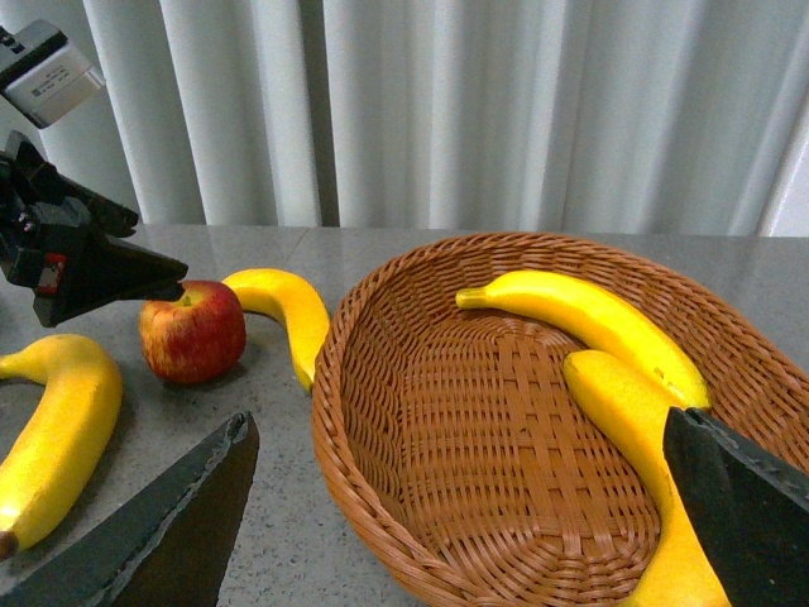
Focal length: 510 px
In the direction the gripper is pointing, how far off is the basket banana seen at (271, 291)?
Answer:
Approximately 0.290 m.
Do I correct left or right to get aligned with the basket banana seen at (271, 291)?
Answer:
Left.
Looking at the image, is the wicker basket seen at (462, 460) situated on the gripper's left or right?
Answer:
Right.
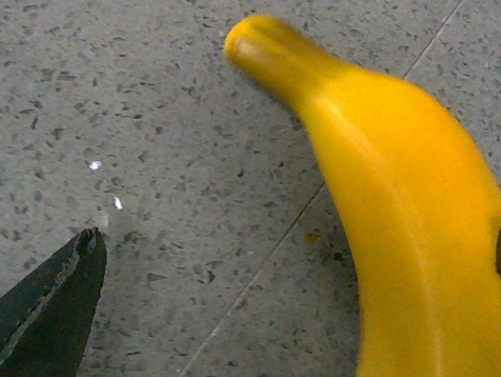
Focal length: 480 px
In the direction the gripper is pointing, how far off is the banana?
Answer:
Approximately 0.008 m.
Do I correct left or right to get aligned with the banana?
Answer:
Right.
